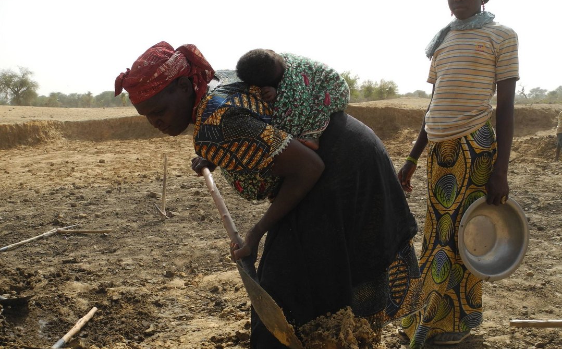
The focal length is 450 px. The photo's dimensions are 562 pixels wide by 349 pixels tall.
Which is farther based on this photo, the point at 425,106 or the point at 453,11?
the point at 425,106

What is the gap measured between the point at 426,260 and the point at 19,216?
18.5ft

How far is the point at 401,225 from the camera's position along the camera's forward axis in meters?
1.87

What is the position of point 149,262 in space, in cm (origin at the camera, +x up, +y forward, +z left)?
(-87, 442, 130)

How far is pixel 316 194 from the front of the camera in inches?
65.7

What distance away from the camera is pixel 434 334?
2644 mm

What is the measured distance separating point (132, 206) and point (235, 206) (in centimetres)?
150

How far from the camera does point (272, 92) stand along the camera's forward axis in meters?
1.60

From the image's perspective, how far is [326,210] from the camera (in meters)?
1.67

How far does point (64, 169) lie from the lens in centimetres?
953

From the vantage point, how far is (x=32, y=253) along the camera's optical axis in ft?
15.4

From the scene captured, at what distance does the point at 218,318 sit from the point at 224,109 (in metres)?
2.18

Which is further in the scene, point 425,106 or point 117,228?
point 425,106

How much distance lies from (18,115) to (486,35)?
50.6ft

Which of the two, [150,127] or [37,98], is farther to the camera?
[37,98]

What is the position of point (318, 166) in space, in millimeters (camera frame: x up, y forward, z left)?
(28, 1572, -131)

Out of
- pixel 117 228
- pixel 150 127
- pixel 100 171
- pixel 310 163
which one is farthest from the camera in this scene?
pixel 150 127

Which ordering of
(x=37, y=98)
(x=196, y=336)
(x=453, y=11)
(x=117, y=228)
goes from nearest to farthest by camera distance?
(x=453, y=11) → (x=196, y=336) → (x=117, y=228) → (x=37, y=98)

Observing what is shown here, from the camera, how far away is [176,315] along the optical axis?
335 centimetres

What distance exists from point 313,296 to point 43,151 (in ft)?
39.3

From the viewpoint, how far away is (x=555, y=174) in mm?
7516

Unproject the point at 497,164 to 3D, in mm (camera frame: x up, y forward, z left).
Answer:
(51, 2319, -1112)

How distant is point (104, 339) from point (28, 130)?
11.4 metres
